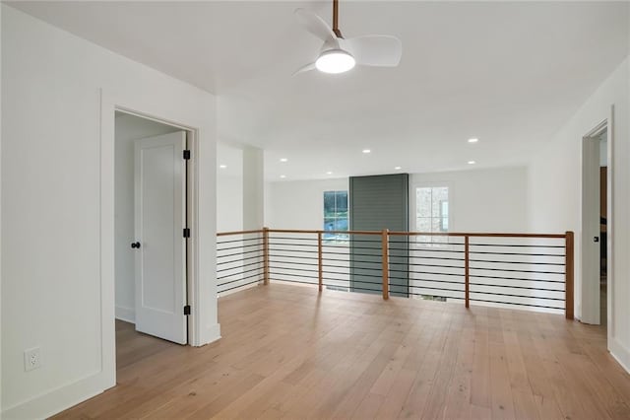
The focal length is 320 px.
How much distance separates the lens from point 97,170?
87.0 inches

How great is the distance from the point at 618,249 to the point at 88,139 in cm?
410

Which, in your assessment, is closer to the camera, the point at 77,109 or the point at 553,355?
the point at 77,109

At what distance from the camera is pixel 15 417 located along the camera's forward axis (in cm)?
179

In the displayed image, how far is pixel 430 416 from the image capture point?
1.92 m

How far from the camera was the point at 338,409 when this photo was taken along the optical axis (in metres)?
1.99

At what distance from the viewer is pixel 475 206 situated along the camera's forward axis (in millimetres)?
7781

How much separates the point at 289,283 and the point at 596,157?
16.1ft

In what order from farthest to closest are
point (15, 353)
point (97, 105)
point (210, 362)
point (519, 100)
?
point (519, 100) → point (210, 362) → point (97, 105) → point (15, 353)

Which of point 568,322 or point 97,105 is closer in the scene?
point 97,105

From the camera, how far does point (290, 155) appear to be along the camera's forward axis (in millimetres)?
6027

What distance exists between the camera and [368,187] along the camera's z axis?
874 centimetres

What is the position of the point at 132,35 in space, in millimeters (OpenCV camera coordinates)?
(-1187, -1129, 2068)

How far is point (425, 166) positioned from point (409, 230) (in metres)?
1.88

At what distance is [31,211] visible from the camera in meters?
1.88

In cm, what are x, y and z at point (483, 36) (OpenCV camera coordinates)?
(108, -111, 204)

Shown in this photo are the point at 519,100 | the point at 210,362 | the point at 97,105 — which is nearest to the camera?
the point at 97,105

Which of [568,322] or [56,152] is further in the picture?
[568,322]

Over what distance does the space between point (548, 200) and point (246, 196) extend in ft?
16.1

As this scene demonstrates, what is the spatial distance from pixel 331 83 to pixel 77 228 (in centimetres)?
222

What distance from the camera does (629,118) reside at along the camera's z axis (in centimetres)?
238

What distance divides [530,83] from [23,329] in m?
4.08

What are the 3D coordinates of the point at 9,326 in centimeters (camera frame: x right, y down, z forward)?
(-171, 65, 178)
